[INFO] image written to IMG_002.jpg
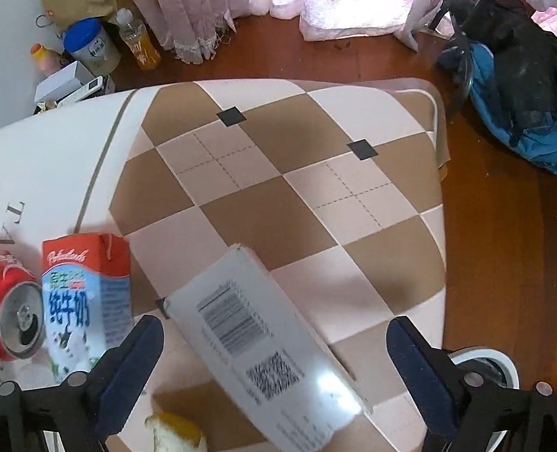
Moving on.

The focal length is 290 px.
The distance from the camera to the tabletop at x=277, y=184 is 16.1cm.
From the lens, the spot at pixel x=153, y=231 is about 15.8cm away.
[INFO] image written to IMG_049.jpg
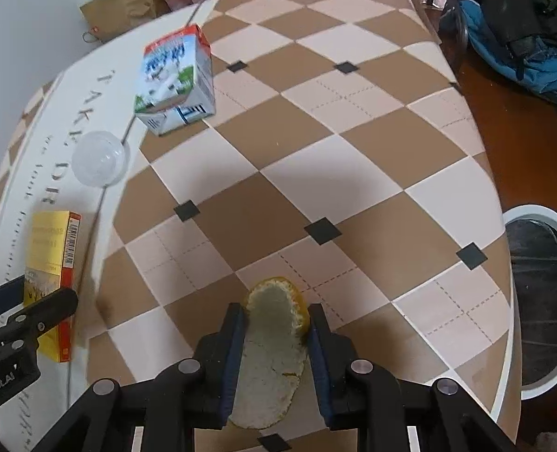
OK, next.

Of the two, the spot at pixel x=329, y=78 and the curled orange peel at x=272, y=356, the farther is the spot at pixel x=329, y=78.
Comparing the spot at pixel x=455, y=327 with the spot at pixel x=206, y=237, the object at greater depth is the spot at pixel x=206, y=237.
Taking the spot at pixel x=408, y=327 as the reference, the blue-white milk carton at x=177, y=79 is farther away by 3.8cm.
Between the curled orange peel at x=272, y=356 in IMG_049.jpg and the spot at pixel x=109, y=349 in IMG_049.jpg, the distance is 13.0cm.
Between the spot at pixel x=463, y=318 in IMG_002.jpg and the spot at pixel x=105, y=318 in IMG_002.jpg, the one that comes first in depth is the spot at pixel x=105, y=318 in IMG_002.jpg.
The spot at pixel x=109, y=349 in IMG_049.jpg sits 15.7cm from the camera.
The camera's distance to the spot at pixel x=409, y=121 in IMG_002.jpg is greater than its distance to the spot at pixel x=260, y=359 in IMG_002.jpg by 5.4cm.
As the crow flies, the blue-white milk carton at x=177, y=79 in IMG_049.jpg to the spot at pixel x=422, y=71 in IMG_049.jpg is 16.7cm.
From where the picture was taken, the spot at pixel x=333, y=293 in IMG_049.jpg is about 13.9cm away.
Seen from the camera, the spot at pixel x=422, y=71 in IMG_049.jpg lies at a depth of 16.2cm.
